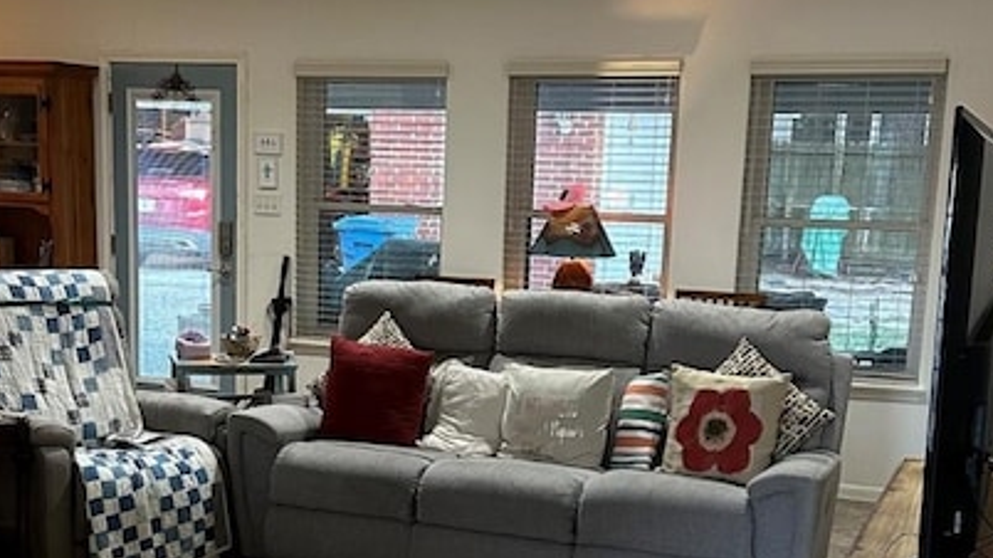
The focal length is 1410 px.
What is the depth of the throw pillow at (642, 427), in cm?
489.8
